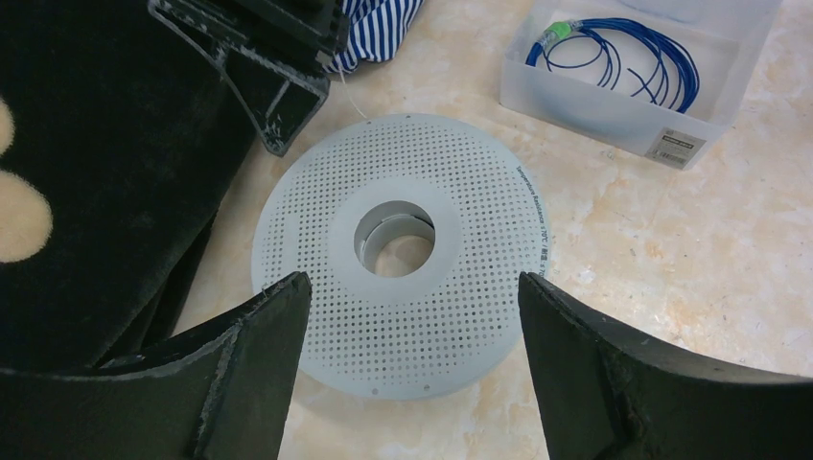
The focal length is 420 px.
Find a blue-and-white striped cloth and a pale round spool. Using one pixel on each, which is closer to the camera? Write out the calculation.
Blue-and-white striped cloth: pixel (382, 18), depth: about 40.3 cm
Pale round spool: pixel (410, 174), depth: about 28.9 cm
Depths: 28.9 < 40.3
Closer: pale round spool
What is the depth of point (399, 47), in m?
0.427
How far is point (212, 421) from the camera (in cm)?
7.8
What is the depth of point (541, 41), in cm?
38.2
